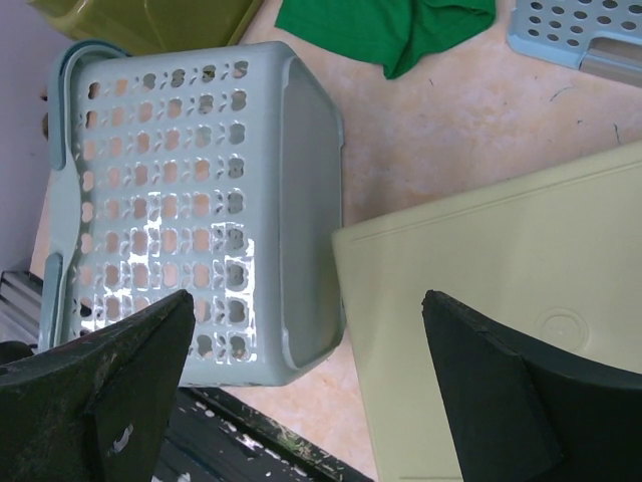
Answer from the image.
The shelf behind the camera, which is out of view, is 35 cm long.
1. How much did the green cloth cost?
Can't tell from the photo.
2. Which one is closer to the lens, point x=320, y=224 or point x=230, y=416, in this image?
point x=320, y=224
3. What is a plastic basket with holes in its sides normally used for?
Holding and carrying things.
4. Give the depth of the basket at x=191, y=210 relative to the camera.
about 24.6 cm
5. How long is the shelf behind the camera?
35 cm.
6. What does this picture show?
Two dark gripper fingers are over a pinkish surface with a pale blue-grey plastic basket on its side, a flat pale green panel, a green cloth and parts of other plastic items.
